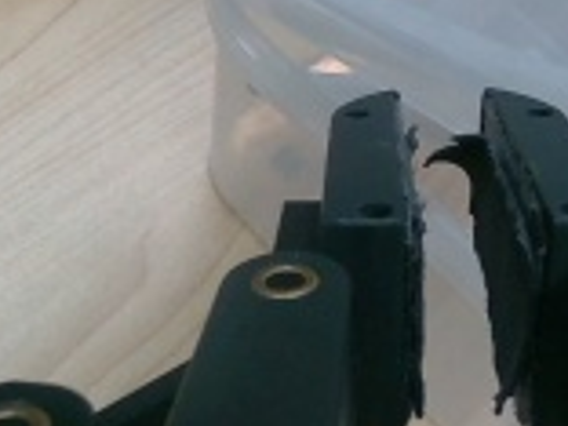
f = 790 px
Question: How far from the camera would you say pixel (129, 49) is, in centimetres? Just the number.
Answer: 30.0

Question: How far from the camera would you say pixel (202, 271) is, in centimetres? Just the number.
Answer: 27.0

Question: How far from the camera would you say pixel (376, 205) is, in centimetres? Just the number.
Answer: 8.7

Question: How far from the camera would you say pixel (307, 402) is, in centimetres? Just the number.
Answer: 6.1

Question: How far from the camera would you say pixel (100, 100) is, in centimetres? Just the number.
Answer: 29.0

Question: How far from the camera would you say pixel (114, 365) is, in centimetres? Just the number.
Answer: 25.4

